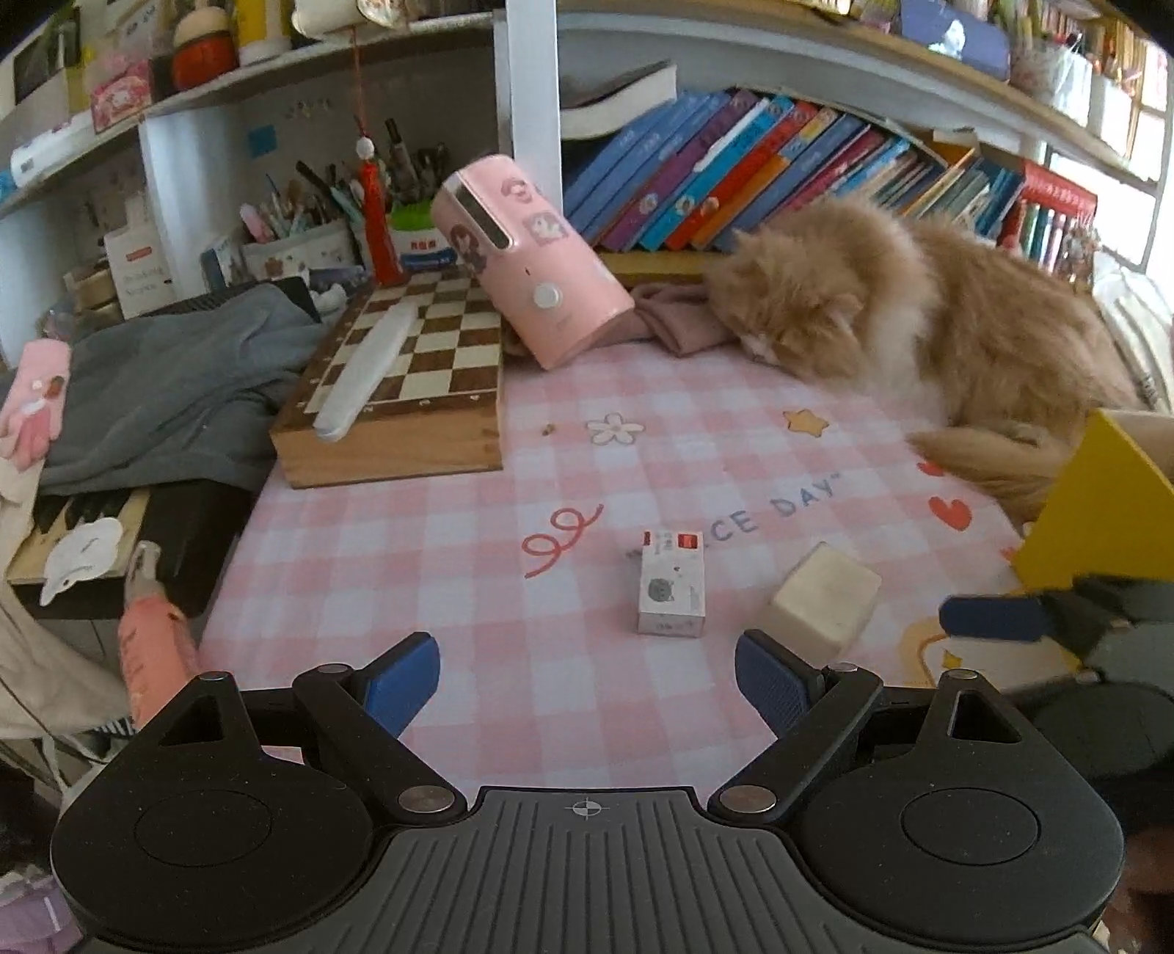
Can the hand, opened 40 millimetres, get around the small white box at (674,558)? yes
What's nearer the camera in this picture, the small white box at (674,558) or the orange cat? The small white box.
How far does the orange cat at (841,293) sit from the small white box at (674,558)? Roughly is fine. About 271 millimetres.
